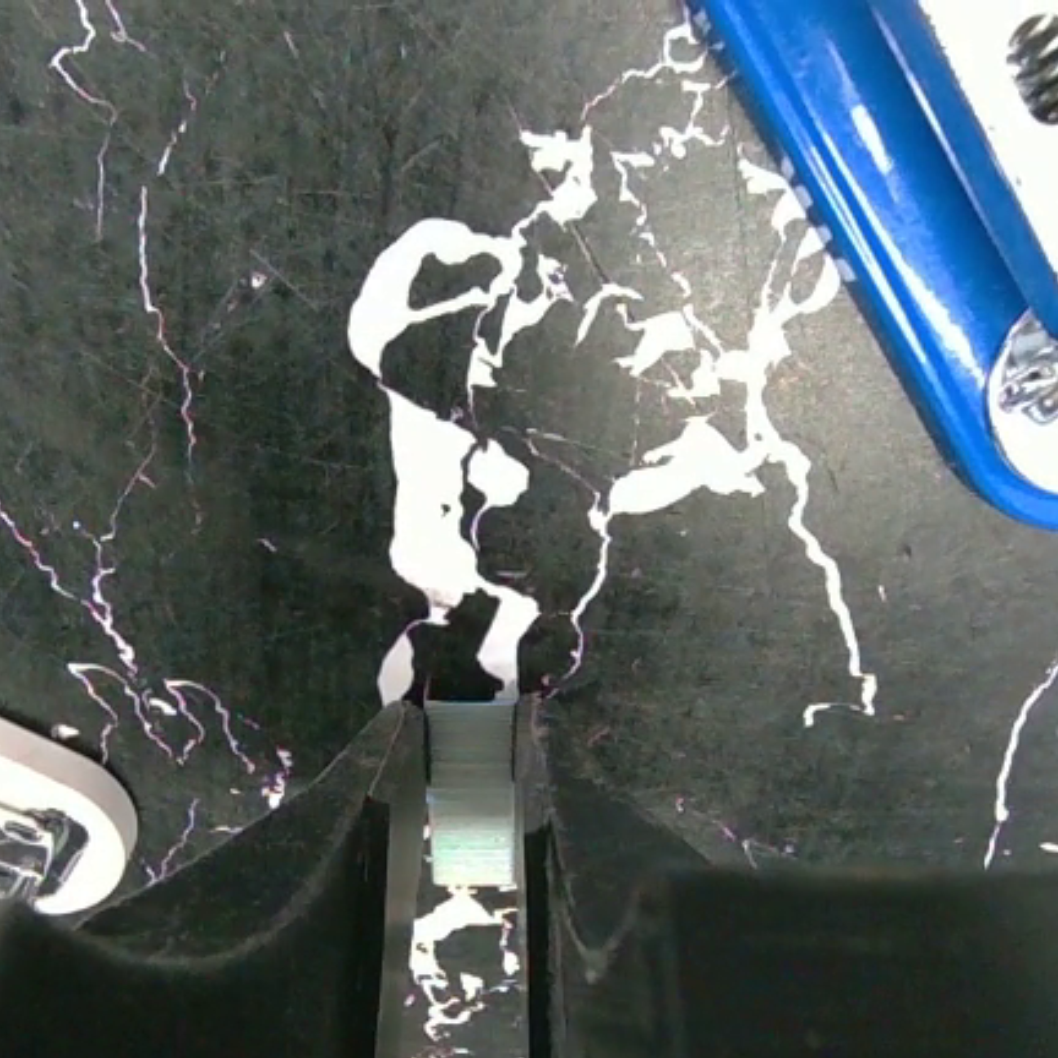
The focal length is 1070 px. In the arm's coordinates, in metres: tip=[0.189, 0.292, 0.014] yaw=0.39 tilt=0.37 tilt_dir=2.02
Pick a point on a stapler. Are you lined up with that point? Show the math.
Stapler: at (1042, 214)
Spot straight below the gripper: (465, 724)
Error right in the picture ≈ 0.051 m
Error up in the picture ≈ 0.074 m
Picture right, in the arm's axes = (cos(yaw), sin(yaw)) = (cos(0.39), sin(0.39)) = (0.925, 0.380)
Picture up, in the arm's axes = (-sin(yaw), cos(yaw)) = (-0.380, 0.925)
Move = error right · picture right + error up · picture up = 0.051 · (0.925, 0.380) + 0.074 · (-0.380, 0.925) = (0.019, 0.088) m
Goal = tip + move = (0.189, 0.292) + (0.019, 0.088) = (0.208, 0.380) m
Length of the move = √(0.019² + 0.088²) = 0.090 m
Lined up (within 0.02 m)? 0.090 ≥ 0.02, so no
